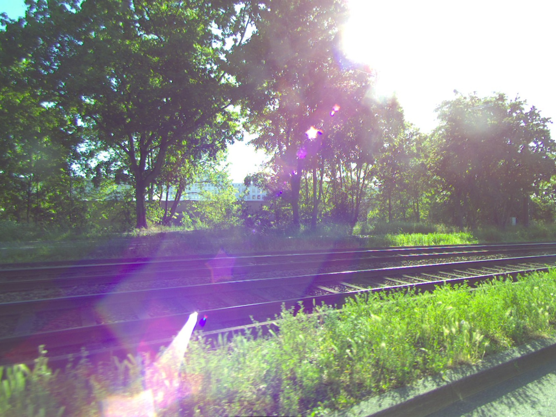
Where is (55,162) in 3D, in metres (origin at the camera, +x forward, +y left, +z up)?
(29.40, 19.57, 3.85)

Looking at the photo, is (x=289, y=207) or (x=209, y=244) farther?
(x=289, y=207)

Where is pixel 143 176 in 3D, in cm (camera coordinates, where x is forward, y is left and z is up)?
(2169, 865, 199)

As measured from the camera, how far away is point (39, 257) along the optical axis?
7.80 metres

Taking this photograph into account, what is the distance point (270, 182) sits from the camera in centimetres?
2984

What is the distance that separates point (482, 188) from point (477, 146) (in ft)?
15.3

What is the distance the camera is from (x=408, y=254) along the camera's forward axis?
11.0 m

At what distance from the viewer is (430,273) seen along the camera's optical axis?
27.0 feet

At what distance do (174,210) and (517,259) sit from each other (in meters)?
34.7

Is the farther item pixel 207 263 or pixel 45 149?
pixel 45 149

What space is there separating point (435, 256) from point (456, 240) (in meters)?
7.00

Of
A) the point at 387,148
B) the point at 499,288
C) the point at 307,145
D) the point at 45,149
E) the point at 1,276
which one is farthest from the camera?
the point at 387,148

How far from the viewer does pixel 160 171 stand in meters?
26.2

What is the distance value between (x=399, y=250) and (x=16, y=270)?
11.7m

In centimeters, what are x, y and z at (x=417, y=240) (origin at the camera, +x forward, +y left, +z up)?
(1511, -608, -137)

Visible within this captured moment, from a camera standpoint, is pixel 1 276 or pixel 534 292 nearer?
pixel 534 292

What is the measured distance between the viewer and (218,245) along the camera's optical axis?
10658 mm

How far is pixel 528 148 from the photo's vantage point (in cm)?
2752

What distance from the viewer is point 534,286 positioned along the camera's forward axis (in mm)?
4813

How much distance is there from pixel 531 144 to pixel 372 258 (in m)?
28.4

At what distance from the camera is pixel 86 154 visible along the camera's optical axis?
3059cm

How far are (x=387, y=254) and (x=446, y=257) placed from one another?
175 cm

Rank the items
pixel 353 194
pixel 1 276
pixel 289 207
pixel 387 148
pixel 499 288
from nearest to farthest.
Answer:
pixel 499 288
pixel 1 276
pixel 387 148
pixel 289 207
pixel 353 194
